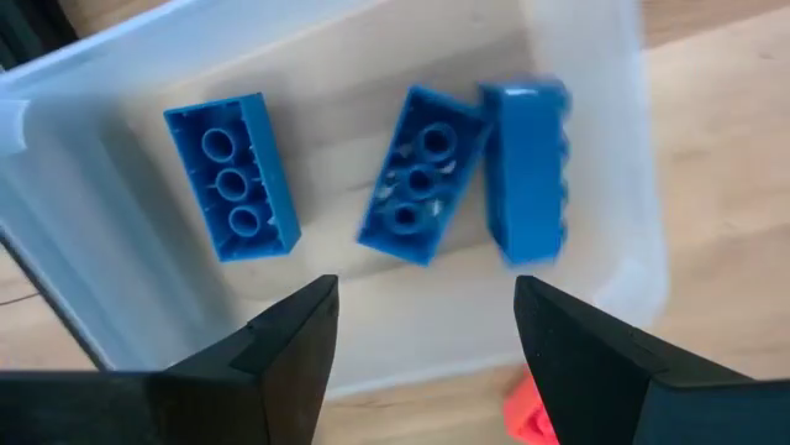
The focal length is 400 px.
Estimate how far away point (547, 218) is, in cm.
13.9
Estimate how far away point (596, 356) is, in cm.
7.2
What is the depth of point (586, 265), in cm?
18.2
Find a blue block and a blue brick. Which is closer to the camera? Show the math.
Blue block: at (220, 130), depth ≈ 14.9 cm
Blue brick: at (527, 105), depth ≈ 12.4 cm
Depths: 12.4 < 14.9
Closer: blue brick
